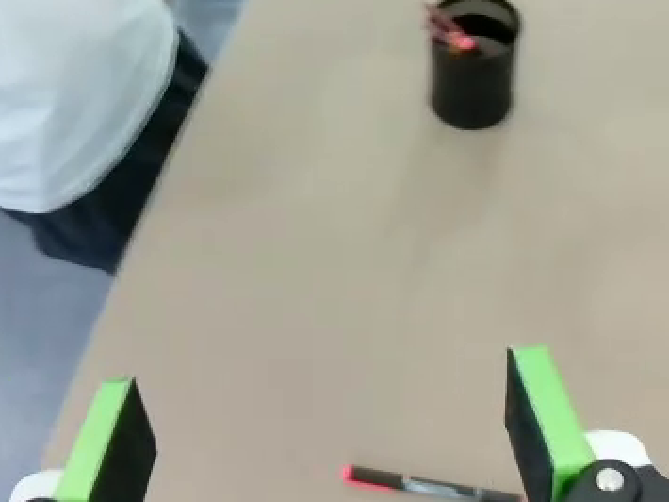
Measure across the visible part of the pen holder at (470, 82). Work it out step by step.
Real span ~ 7.1 cm
Edges: (430, 55), (513, 65)
Apparent span = sqrt((513 - 430)**2 + (65 - 55)**2) = 84 px
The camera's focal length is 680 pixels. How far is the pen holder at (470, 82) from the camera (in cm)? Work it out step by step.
Distance = focal length * real span / apparent span = 680 * 7.1 / 84 = 57.5 cm
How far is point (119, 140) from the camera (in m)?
0.837
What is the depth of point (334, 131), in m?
0.646
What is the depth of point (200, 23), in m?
2.113
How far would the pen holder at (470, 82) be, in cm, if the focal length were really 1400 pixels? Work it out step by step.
Distance = focal length * real span / apparent span = 1400 * 7.1 / 84 = 118.3 cm
